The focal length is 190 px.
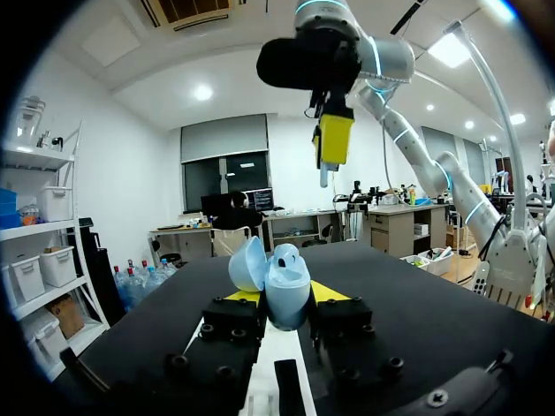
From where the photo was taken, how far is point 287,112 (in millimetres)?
2847

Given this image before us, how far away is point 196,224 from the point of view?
225.5 centimetres

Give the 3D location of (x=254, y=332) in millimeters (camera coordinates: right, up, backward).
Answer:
(-11, -55, -69)

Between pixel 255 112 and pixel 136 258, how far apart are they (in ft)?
9.189

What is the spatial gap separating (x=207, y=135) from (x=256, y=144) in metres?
0.916

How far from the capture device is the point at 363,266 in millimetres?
440

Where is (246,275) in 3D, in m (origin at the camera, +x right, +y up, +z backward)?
(-0.017, -0.035, -0.092)

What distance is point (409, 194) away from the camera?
200.1cm

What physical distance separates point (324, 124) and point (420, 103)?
11.257 feet

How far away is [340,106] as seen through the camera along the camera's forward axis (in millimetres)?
132

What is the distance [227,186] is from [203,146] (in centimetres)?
85.6

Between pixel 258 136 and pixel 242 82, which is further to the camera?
pixel 258 136

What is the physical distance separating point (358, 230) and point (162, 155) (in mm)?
3389

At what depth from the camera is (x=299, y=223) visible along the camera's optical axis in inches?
111.10

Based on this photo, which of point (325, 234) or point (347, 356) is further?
point (325, 234)

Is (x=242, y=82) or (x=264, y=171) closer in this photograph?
(x=242, y=82)

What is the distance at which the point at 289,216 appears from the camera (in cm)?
240.4

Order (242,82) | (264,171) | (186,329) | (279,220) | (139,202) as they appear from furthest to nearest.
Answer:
1. (264,171)
2. (279,220)
3. (139,202)
4. (242,82)
5. (186,329)

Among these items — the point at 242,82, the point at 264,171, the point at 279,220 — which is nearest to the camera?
the point at 242,82

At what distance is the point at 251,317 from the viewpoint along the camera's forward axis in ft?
0.229

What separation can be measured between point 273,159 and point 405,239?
2.216m

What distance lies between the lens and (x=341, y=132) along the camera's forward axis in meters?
0.135

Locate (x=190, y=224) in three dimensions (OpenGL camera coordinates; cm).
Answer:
(-113.2, -21.2, -222.8)
